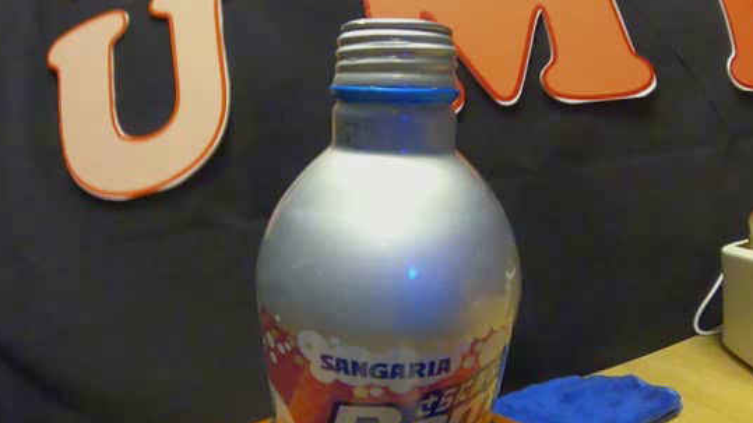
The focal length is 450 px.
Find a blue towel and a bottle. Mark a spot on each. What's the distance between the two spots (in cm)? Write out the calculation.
Blue towel: at (590, 413), depth ≈ 34.5 cm
Bottle: at (386, 253), depth ≈ 7.7 cm
Gap in the image plane ≈ 27.4 cm
Depth gap = 34.5 − 7.7 = 26.8 cm
Straight-line distance = √(gap in the image plane² + depth gap²) = √(27.4² + 26.8²) = 38.3 cm
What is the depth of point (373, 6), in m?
0.42
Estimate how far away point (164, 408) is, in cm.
46.2
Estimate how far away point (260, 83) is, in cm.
43.1
